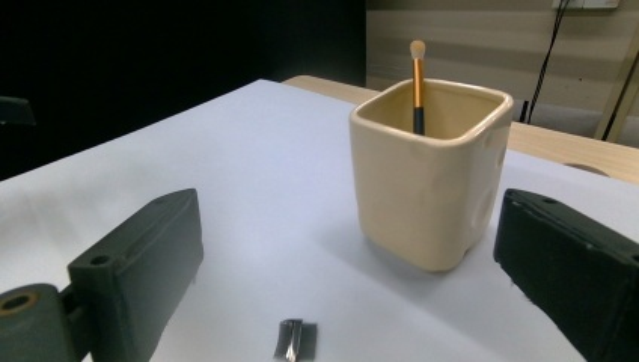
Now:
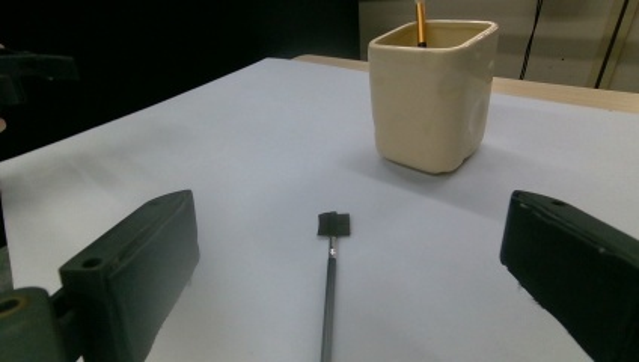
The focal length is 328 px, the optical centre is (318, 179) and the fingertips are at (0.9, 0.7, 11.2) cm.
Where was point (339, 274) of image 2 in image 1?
out of view
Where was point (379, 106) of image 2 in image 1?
[362, 186]
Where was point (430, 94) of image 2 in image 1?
[422, 189]
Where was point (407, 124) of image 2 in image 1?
[395, 214]
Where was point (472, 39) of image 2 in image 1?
[478, 126]
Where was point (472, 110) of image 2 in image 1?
[477, 203]
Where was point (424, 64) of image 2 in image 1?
[415, 154]
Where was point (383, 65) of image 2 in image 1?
[366, 143]
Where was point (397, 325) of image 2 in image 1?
out of view
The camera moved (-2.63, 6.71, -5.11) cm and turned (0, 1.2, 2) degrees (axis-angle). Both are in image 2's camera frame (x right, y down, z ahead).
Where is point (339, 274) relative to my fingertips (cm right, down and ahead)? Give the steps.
Same point in image 1: out of view, so can't triangulate
Depth by eye: about 22.1 cm
Right of the camera = (x - centre x) * depth / focal length = (339 - 318) * 22.1 / 328 = 1.4 cm
Down from the camera = (y - centre y) * depth / focal length = (274 - 179) * 22.1 / 328 = 6.4 cm
From the fingertips = (right, down, depth) - fingertips = (1.4, 6.4, 22.1) - (0.9, 0.7, 11.2) = (0.5, 5.7, 10.9) cm
Would closing now pinch that exact spot? no
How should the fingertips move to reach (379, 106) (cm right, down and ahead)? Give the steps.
Same point in image 1: (362, 186)
Lens distortion: small
With the camera's turn undone = (362, 186) rotated by (0, -1.2, -2) degrees = (355, 185)
Shift in y = 185 - 106 = 79 px
Pixels from centre = 185 - 179 = 6 px
Depth = (focal length * move down - pixels from centre * move ahead) / shift = (328 * 6.71 - 6 * (-5.11)) / 79 = (2200.88 - (-30.66)) / 79 = 2231.54 / 79 = 28.2 cm
Right of the camera = (x - centre x) * depth / focal length = (379 - 318) * 28.2 / 328 = 5.2 cm
Down from the camera = (y - centre y) * depth / focal length = (106 - 179) * 28.2 / 328 = -6.3 cm
From the fingertips = (right, down, depth) - fingertips = (5.2, -6.3, 28.2) - (0.9, 0.7, 11.2) = (4.3, -7.0, 17.0) cm
Would closing now pinch that exact spot? no
